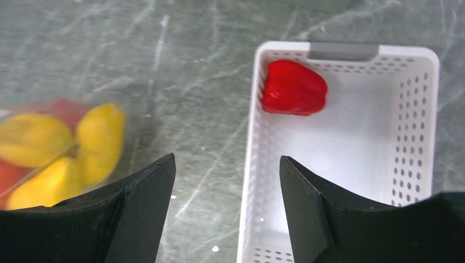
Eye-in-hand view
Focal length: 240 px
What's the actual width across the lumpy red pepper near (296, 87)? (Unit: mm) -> 86 millimeters
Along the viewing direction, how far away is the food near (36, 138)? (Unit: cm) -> 29.9 centimeters
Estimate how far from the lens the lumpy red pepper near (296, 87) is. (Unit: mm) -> 306 millimeters
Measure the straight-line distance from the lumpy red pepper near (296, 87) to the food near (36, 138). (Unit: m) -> 0.338 meters
